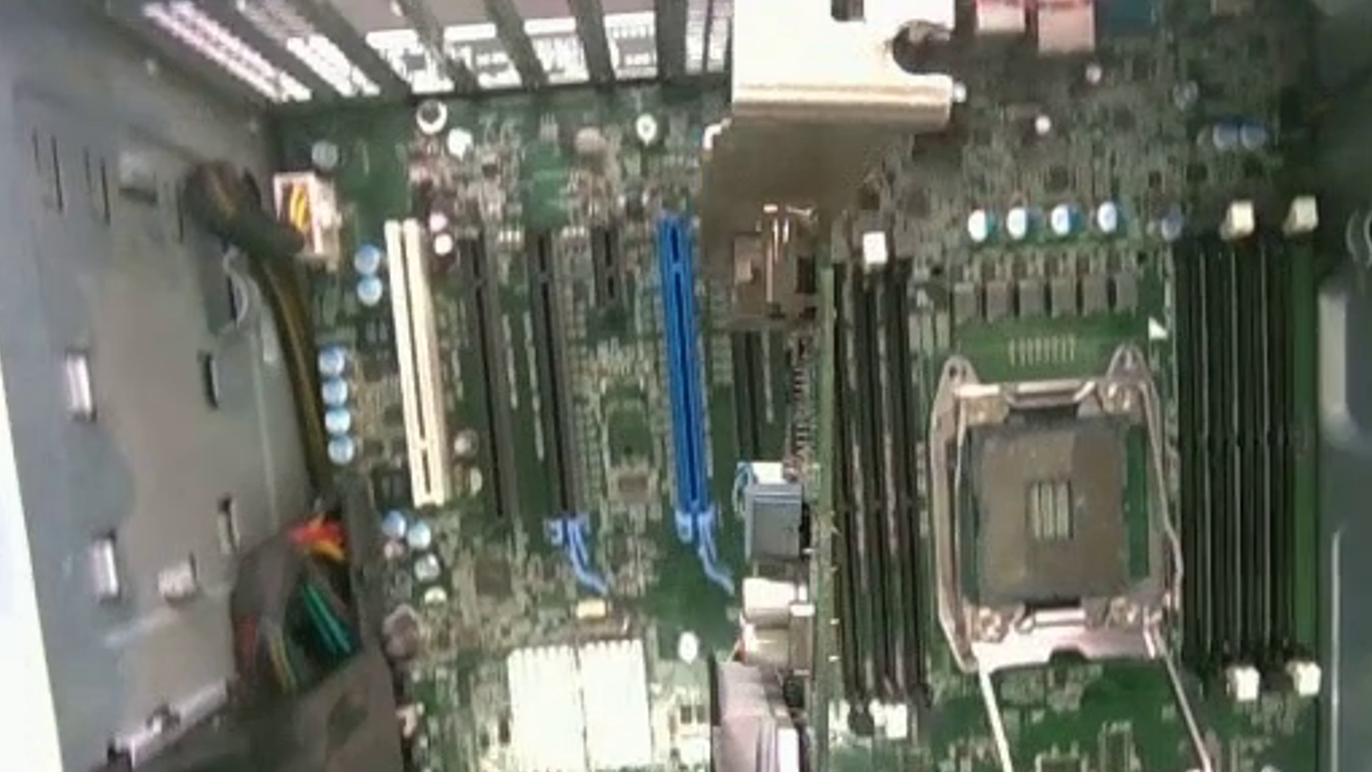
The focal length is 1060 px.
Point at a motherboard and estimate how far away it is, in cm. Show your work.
Position in the image: (1031, 402)
Opposite edges: (386, 576), (1313, 424)
Size in pixels = √((1313 - 386)² + (576 - 424)²) = 939 px
Physical size ≈ 30.7 cm
Distance = focal length × physical size / size in pixels = 1060 × 30.7 / 939 = 34.7 cm
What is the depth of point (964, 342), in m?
0.340
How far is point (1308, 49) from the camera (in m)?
0.332
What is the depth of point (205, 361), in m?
0.277
